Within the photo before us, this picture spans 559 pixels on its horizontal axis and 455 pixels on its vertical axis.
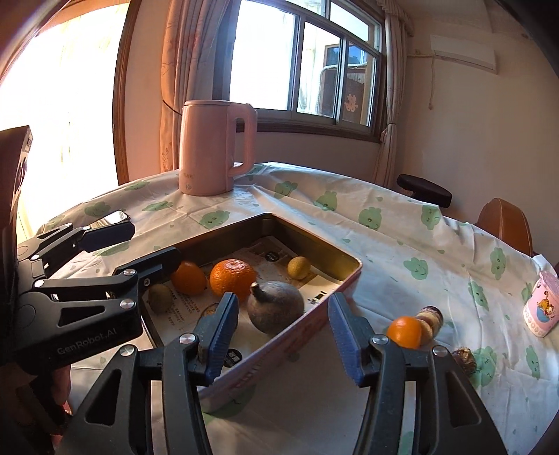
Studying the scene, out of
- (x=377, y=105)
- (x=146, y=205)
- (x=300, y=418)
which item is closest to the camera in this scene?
(x=300, y=418)

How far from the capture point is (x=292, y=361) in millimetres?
157

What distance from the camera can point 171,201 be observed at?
1.339ft

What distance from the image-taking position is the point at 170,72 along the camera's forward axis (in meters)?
0.653

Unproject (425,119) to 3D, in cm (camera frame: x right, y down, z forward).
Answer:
(157.2, -133.2, 168.7)

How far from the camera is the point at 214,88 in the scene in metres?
0.902

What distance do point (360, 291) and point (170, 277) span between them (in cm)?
20.9

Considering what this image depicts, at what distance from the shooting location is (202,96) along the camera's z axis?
2.792 ft

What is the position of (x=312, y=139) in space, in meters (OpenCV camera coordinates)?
(0.224, -0.753, 1.456)

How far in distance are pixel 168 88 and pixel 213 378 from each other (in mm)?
1108

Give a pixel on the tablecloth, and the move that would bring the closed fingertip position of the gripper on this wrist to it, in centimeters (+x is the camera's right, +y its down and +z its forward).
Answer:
[384,252], offset (15.9, -1.9, 17.8)

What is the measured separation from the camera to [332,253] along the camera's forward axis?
0.232 meters

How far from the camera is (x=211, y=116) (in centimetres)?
36.6

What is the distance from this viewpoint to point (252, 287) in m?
0.159

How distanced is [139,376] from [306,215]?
1.170 ft

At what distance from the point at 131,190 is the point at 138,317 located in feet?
1.476

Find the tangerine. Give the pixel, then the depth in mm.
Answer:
(232, 277), 190 mm

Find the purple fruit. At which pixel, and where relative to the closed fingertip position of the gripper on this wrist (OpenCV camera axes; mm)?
(276, 310), offset (-5, 16, 29)

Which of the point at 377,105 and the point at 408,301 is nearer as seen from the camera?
the point at 408,301

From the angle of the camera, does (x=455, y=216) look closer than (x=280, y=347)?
No
